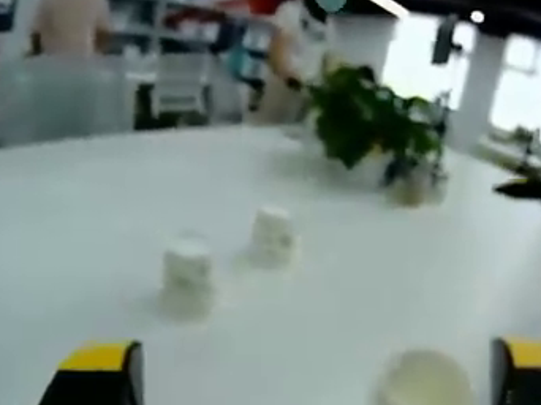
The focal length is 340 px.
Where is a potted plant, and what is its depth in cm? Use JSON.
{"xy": [369, 121], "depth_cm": 74.7}
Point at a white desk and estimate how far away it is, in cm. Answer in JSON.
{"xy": [52, 271], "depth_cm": 34.9}
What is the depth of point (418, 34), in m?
4.894
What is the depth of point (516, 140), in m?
3.694
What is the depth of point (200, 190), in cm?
68.5
